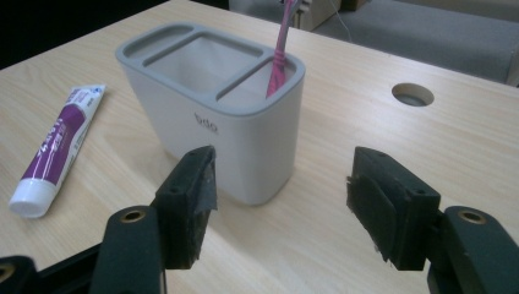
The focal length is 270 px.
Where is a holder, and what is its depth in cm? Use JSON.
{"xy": [211, 115], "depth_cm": 16.8}
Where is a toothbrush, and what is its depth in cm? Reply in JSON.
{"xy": [280, 55], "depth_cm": 19.2}
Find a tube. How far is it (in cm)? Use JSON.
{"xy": [53, 150], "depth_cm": 25.8}
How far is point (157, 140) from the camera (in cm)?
30.5
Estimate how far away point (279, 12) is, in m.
2.165
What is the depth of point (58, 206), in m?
0.251
